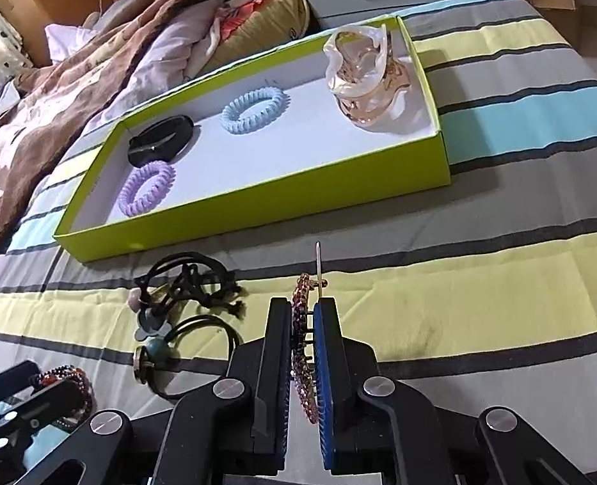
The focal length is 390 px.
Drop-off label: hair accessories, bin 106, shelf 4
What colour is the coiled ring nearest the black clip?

Light purple

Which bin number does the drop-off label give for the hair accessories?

Bin 106

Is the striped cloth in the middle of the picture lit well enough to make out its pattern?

Yes, it's clearly lit

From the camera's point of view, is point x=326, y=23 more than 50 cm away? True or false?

true

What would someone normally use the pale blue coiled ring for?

It is normally used for tying up hair.

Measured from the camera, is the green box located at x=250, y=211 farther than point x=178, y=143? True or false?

false

